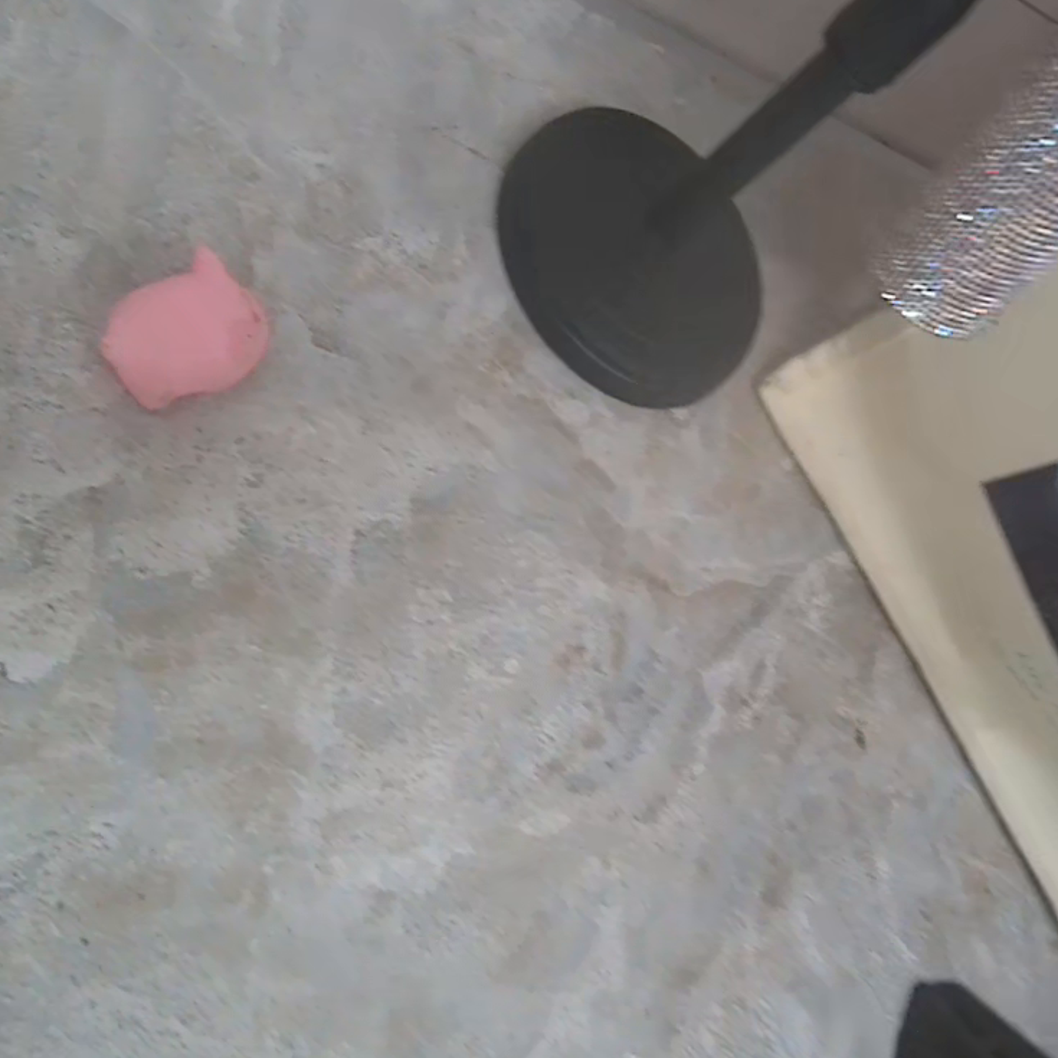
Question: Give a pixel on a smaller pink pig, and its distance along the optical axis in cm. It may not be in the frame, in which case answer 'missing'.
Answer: x=187, y=331, 25.5 centimetres

